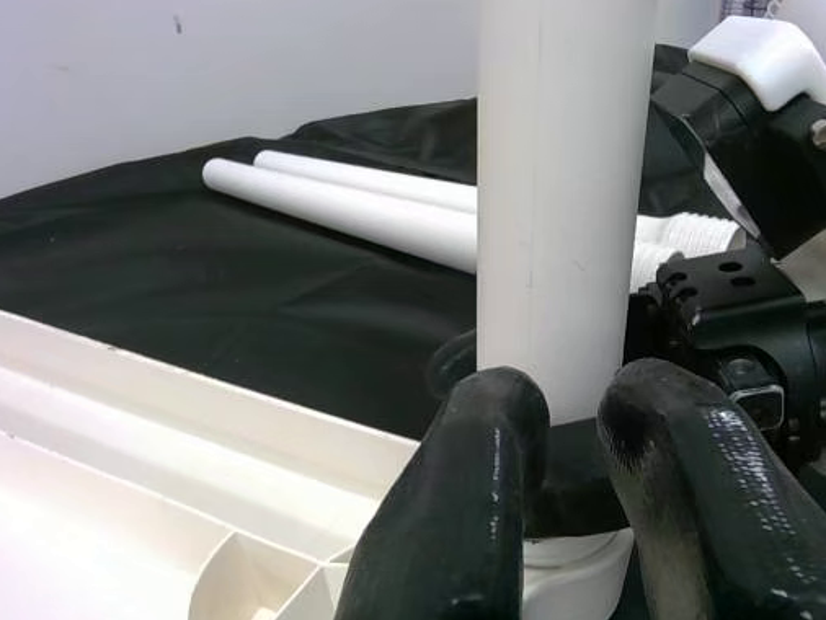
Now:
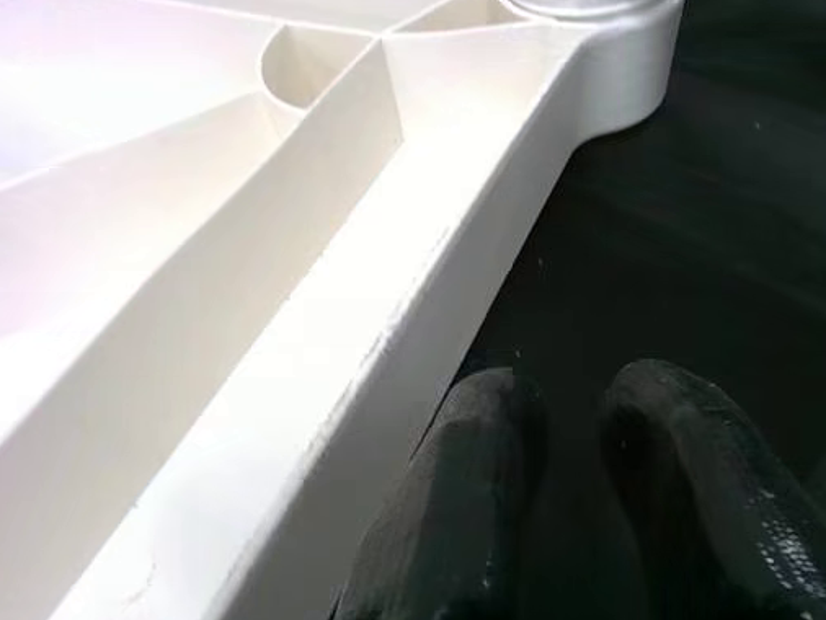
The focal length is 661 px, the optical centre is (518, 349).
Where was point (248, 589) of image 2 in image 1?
out of view
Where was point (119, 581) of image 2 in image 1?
out of view
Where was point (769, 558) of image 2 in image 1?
on the gripper
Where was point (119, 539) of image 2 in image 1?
out of view
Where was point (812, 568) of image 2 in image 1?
on the gripper
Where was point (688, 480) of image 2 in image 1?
on the gripper
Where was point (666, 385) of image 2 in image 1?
on the gripper
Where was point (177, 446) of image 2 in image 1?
out of view
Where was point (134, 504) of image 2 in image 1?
out of view
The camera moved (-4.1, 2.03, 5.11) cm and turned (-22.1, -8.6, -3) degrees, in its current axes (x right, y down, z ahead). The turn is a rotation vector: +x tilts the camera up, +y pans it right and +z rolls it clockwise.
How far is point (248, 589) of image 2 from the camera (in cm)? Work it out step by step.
In image 1: out of view, so can't triangulate
Estimated depth: about 8.3 cm
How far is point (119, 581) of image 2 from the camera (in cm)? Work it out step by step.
In image 1: out of view, so can't triangulate
Estimated depth: about 12.4 cm
